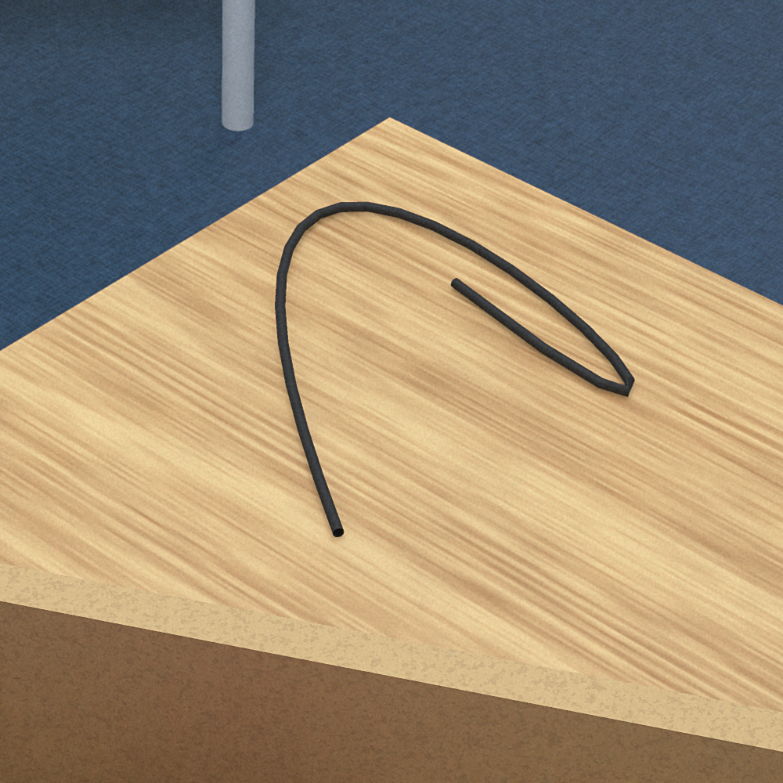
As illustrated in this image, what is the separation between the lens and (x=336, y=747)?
21.59 inches

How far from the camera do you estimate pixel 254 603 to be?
65.4 cm

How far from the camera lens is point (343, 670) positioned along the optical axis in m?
0.532

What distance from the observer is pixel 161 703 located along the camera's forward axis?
55.2 cm

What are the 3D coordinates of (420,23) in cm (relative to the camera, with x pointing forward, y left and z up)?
(222.6, -2.8, 35.4)

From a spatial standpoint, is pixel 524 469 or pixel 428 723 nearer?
pixel 428 723

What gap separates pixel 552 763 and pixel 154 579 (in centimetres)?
16.6

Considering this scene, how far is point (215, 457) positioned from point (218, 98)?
1431 millimetres

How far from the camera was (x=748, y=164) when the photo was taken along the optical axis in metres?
2.056

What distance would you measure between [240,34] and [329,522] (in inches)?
53.90

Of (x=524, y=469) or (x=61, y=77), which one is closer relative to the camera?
(x=524, y=469)

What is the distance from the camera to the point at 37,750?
1.879 feet

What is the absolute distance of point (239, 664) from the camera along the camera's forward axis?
0.538 metres

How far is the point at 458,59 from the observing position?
7.137ft

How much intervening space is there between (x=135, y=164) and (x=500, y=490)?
135.6 centimetres

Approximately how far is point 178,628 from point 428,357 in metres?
0.227

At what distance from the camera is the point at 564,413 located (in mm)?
728

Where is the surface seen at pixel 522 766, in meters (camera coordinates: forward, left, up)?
(0.539, -0.030, -0.087)

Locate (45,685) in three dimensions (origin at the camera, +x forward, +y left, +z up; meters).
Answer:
(0.558, 0.083, -0.071)

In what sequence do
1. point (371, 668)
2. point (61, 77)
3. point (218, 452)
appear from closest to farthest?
point (371, 668) < point (218, 452) < point (61, 77)

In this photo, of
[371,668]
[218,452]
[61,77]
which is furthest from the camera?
[61,77]

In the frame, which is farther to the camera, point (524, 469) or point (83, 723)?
point (524, 469)

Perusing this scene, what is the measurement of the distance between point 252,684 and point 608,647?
0.463 feet
